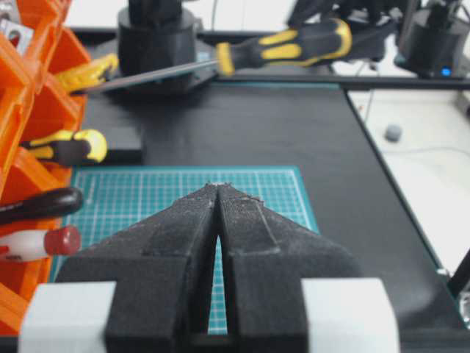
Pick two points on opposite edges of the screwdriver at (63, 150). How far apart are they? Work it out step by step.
Real span ≈ 2.7 cm
Edge pixels: (63, 130), (64, 165)
Span in pixels = √((64 - 63)² + (165 - 130)²) = 35 px
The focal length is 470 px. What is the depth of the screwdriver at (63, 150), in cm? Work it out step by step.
Distance = focal length × real span / span in pixels = 470 × 2.7 / 35 = 36.3 cm
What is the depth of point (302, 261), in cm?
7.5
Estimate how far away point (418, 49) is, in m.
0.809
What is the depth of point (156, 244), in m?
0.085
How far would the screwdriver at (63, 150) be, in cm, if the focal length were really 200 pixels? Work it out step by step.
Distance = focal length × real span / span in pixels = 200 × 2.7 / 35 = 15.4 cm
